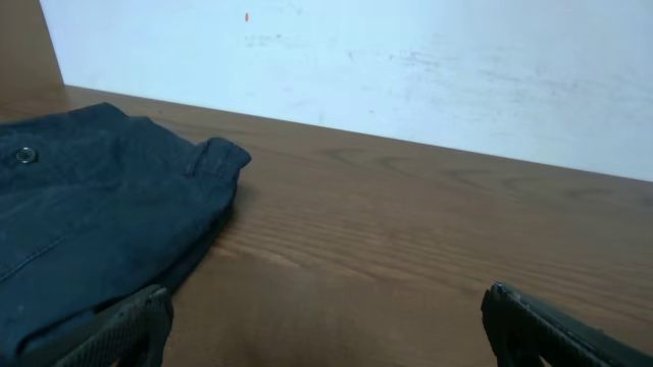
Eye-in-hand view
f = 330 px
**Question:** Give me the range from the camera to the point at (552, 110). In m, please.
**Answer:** Maybe 0.570 metres.

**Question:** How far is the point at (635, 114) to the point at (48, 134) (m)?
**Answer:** Close to 0.833 metres.

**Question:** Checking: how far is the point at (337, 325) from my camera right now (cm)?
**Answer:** It's 27.7 centimetres away.

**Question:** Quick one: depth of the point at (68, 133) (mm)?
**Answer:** 323 millimetres.

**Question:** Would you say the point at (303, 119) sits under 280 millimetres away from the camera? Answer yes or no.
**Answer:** no

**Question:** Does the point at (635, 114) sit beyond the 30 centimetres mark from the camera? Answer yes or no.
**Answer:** yes

